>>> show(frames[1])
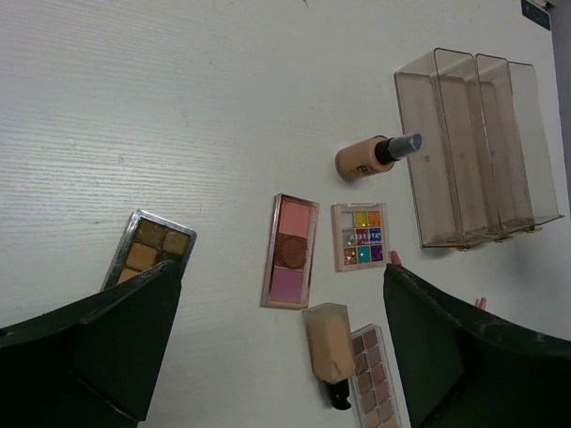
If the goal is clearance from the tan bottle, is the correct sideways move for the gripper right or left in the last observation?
left
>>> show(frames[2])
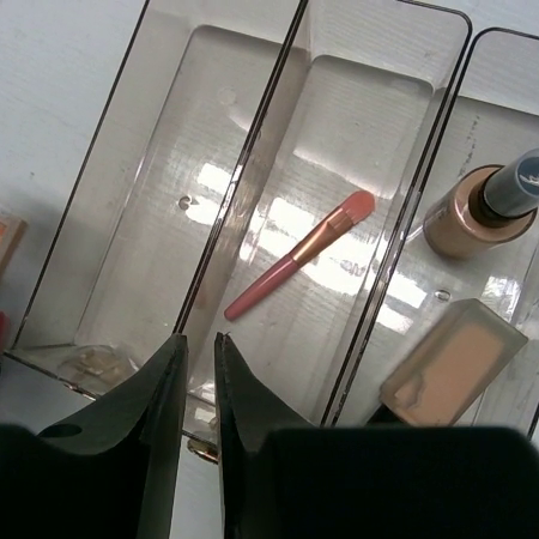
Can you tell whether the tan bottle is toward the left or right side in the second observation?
right
